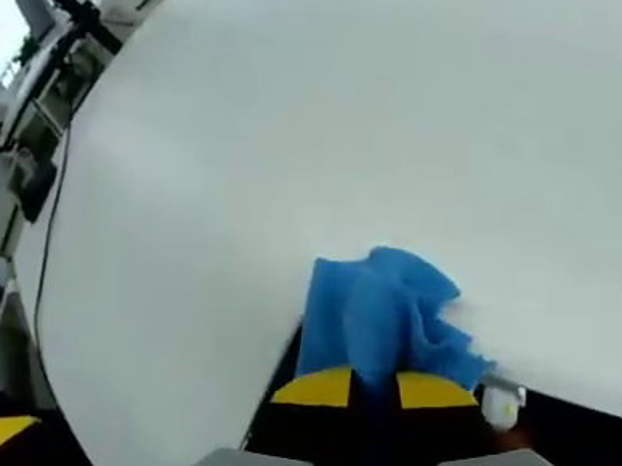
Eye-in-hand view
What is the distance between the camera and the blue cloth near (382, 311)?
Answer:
10.8 centimetres
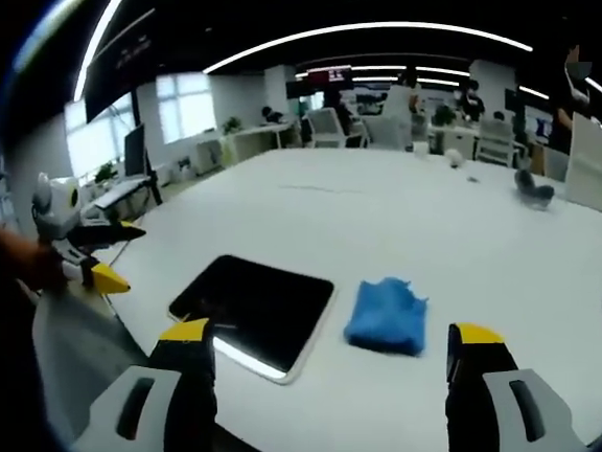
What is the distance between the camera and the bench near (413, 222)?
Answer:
42.3 centimetres
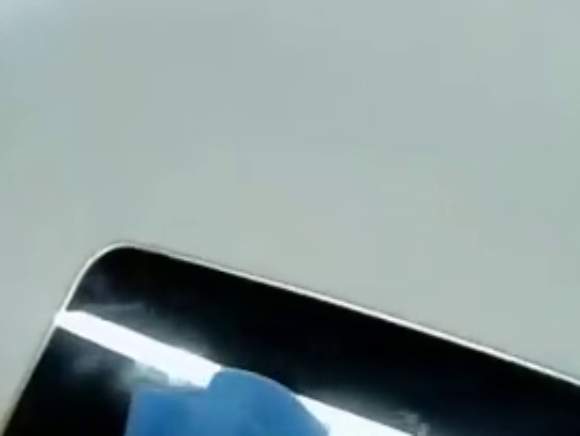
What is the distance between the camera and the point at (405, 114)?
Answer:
20.9 centimetres
